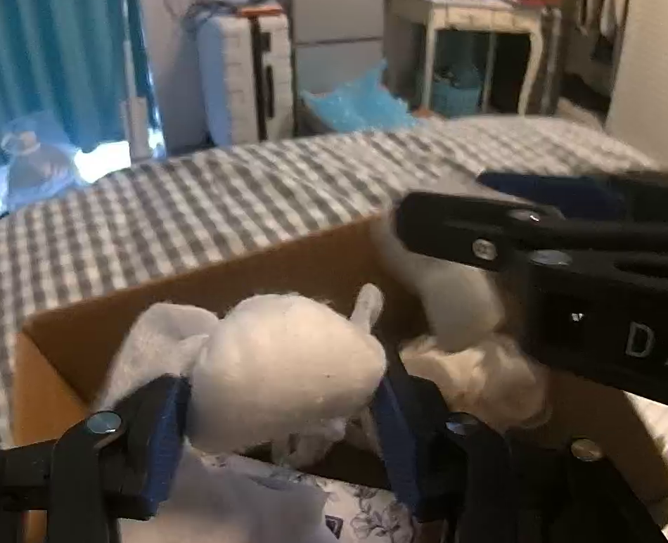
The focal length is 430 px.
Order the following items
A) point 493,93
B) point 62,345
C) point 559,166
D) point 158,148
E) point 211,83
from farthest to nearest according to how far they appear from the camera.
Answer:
point 493,93, point 158,148, point 211,83, point 559,166, point 62,345

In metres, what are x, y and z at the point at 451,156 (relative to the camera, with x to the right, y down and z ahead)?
(0.135, -0.127, 0.470)

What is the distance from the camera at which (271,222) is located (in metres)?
0.337

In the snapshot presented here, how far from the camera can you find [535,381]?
171 millimetres

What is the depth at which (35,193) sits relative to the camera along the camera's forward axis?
3.495 feet

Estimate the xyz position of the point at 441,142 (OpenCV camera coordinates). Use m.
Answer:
(0.132, -0.151, 0.495)

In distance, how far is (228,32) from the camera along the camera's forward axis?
4.207ft

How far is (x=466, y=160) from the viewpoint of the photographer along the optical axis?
1.515 feet

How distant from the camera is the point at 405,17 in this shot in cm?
168.9

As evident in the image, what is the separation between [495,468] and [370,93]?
4.636 ft

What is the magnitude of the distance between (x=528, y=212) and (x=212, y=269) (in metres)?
0.122

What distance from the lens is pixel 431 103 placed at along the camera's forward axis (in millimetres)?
1867

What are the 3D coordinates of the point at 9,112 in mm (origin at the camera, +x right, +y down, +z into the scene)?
(-1408, -678, 1416)

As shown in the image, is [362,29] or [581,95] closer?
[362,29]

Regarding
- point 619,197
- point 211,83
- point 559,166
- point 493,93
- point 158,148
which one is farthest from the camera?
point 493,93

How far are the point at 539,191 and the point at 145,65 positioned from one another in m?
1.892

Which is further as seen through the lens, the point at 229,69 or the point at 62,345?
the point at 229,69

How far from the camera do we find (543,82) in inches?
79.96

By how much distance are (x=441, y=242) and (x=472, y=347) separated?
0.281 feet

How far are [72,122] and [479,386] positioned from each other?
199.7 centimetres

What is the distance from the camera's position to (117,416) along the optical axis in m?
0.076

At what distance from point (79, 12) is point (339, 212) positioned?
5.752ft

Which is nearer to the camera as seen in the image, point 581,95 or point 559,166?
point 559,166
